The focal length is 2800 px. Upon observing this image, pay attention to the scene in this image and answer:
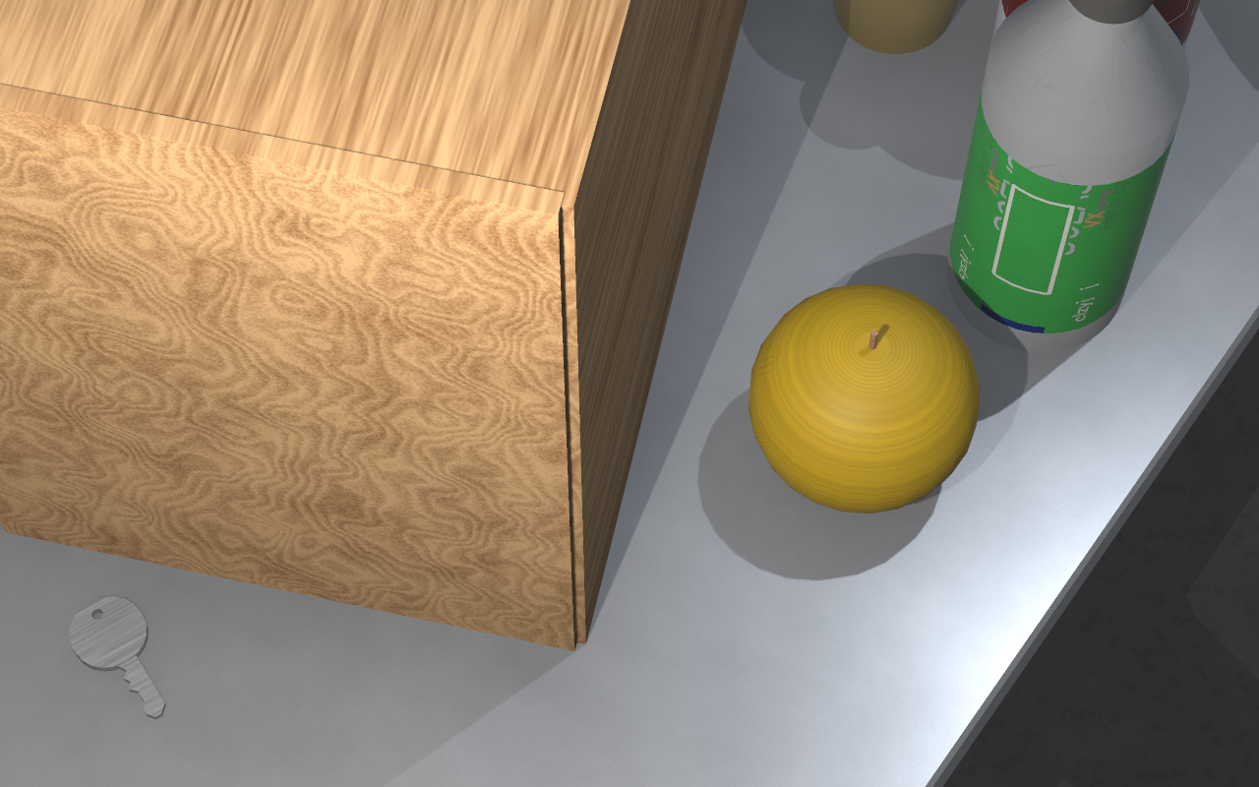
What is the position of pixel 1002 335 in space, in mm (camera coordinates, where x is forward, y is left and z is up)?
(1069, -143, 22)

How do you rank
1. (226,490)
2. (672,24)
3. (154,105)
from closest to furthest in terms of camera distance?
(154,105), (672,24), (226,490)

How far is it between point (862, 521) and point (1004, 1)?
0.218m

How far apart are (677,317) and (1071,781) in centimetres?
68.8

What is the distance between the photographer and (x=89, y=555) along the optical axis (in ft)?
3.386

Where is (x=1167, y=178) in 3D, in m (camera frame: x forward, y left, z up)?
(1.111, -0.213, 0.085)

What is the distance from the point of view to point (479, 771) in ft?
3.258

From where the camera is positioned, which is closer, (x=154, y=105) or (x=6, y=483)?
(x=154, y=105)

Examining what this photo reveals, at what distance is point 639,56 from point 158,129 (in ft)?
0.493

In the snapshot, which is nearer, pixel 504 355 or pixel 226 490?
pixel 504 355

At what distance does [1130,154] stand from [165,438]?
0.340 meters

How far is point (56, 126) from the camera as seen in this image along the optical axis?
767mm

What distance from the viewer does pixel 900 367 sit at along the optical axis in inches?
38.72

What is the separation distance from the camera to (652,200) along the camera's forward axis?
3.092ft

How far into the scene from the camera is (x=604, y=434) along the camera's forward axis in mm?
938

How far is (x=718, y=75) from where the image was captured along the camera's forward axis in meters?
1.090

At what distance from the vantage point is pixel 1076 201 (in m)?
0.977

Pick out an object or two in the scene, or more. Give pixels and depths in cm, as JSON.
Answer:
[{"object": "key", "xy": [116, 645], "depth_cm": 101.2}]
